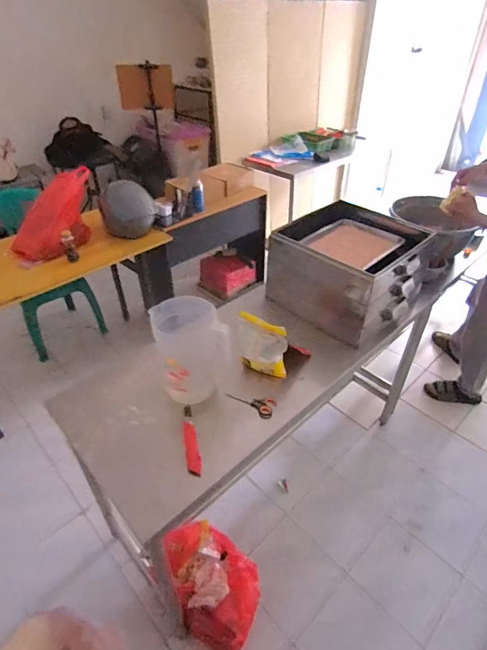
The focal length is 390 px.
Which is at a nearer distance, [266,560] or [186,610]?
[186,610]

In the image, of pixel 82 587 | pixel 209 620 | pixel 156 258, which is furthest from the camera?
pixel 156 258

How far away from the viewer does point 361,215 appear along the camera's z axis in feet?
4.559

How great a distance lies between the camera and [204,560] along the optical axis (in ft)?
4.189

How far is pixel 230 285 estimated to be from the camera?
259.8cm

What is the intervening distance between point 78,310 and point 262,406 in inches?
70.03

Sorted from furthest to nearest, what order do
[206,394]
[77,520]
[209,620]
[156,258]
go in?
[156,258] → [77,520] → [209,620] → [206,394]

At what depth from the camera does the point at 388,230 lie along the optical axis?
1.345 metres

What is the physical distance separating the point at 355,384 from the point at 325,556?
0.767 metres

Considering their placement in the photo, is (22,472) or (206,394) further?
(22,472)

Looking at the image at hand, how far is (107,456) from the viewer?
977 mm

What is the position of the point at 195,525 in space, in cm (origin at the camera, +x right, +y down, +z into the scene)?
(-15.7, 65.9, 129.7)

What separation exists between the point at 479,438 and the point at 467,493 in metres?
0.549

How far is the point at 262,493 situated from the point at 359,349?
0.848 m

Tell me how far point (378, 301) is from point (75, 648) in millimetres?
1040

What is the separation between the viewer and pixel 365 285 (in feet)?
3.819

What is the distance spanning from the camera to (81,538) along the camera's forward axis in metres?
1.537

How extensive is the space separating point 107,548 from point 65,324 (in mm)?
1373

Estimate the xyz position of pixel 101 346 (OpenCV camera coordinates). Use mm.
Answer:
(-889, 132, 2462)

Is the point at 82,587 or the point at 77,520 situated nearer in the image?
the point at 82,587

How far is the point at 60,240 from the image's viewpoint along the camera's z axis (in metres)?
1.712

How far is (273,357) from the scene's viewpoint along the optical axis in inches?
43.18

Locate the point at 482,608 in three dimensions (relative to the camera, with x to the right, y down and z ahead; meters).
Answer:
(0.818, 0.969, 1.337)
